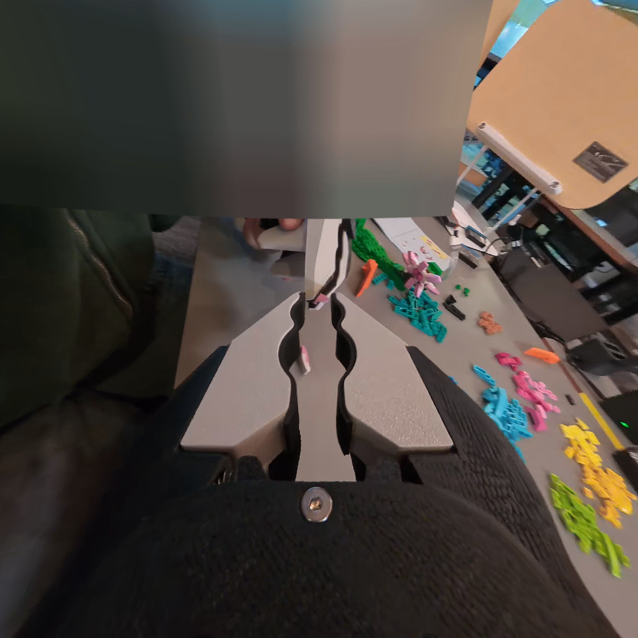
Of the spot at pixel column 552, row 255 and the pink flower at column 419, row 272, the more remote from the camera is the spot at pixel column 552, row 255.
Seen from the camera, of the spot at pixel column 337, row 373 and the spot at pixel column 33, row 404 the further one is the spot at pixel column 337, row 373.
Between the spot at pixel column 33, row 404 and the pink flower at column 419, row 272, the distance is 34.5 centimetres.
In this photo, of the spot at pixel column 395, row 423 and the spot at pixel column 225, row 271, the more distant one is the spot at pixel column 225, row 271.
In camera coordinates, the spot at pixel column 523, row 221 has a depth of 242.1 centimetres.
